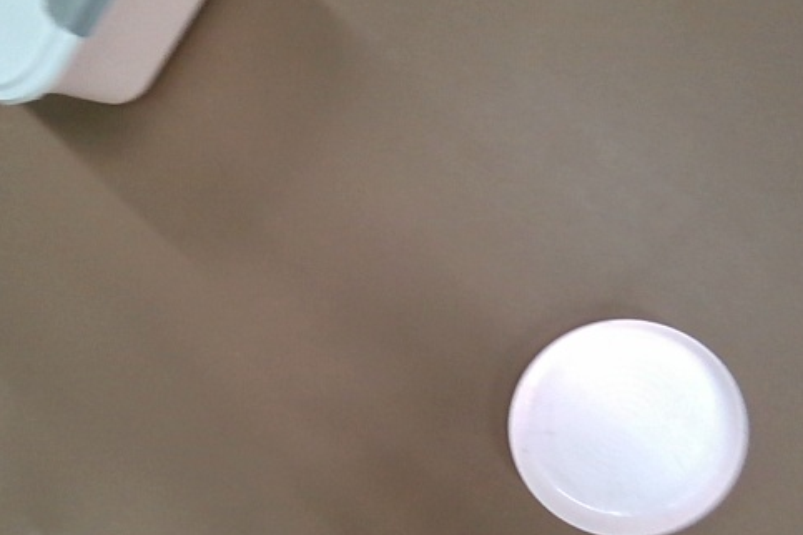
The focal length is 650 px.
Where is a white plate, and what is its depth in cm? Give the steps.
Position in the image: (625, 427)
Edges: (509, 428), (747, 428)
Apparent size = 747 - 509 = 238 px
Real size ~ 18.9 cm
Distance from the camera = focal length * real size / apparent size = 650 * 18.9 / 238 = 51.6 cm
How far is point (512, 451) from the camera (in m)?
0.556
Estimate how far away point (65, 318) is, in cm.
66.2
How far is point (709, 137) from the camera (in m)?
0.499
